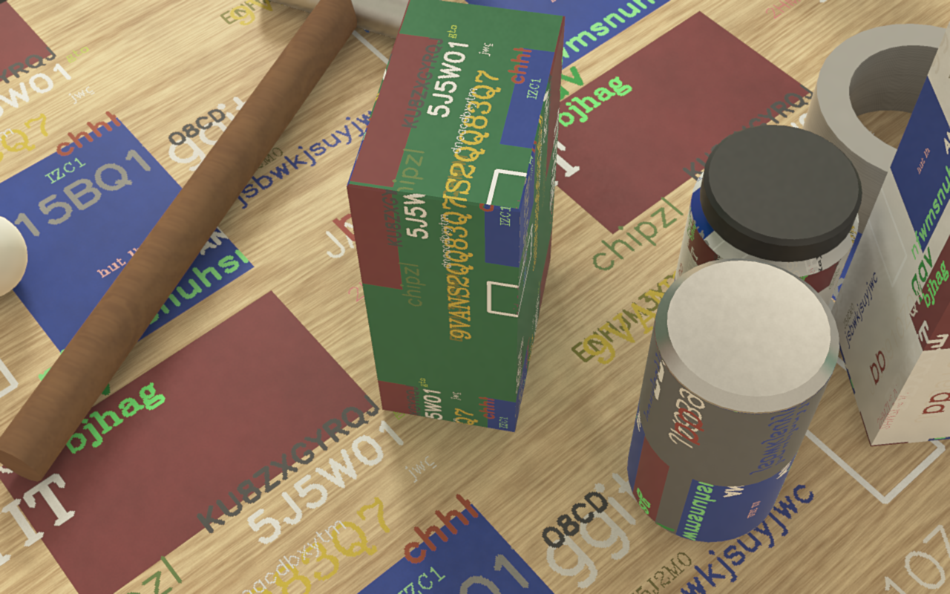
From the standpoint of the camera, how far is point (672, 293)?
0.445m

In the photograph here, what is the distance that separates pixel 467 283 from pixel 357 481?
127 millimetres

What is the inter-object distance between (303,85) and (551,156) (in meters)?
0.194

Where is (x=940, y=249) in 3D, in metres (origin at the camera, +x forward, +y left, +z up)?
(0.451, -0.173, 0.018)

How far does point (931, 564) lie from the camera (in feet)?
1.680

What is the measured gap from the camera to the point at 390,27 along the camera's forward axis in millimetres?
677

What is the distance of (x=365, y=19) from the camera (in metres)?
0.681

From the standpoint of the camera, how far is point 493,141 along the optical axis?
1.426 ft

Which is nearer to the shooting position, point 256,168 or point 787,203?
point 787,203

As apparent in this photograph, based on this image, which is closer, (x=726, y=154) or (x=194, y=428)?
(x=726, y=154)

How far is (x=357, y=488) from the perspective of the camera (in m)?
0.536

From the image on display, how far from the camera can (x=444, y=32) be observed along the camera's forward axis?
466 mm

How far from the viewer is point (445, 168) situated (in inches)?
16.85

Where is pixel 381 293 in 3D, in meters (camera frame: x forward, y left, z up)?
(0.477, 0.037, 0.001)

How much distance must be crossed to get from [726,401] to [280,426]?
222 millimetres

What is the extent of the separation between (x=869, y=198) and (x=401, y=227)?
0.875ft

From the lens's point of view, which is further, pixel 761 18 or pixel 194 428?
pixel 761 18
